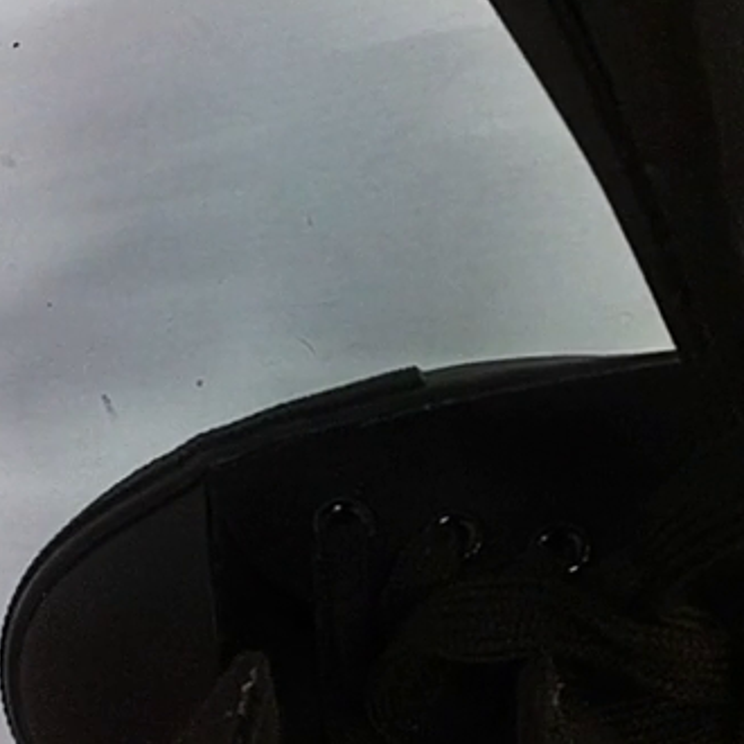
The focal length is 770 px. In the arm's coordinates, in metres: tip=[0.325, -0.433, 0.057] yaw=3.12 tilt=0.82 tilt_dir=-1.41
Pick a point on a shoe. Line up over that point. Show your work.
Shoe: pixel (508, 600)
Going straight down, the gripper lands at: (413, 673)
Offset right in the image ≈ 0.014 m
Offset up in the image ≈ 0.010 m
Image right, in the arm's axes = (cos(yaw), sin(yaw)) = (cos(3.12), sin(3.12)) = (-1.000, 0.022)
Image up, in the arm's axes = (-sin(yaw), cos(yaw)) = (-0.022, -1.000)
Move = offset right × image right + offset up × image up = 0.014 × (-1.000, 0.022) + 0.010 × (-0.022, -1.000) = (-0.014, -0.010) m
Goal = tip + move = (0.325, -0.433) + (-0.014, -0.010) = (0.311, -0.443) m
Distance to move = √((-0.014)² + (-0.010)²) = 0.017 m
Lined up already (within 0.02 m)? 0.017 < 0.02, so yes
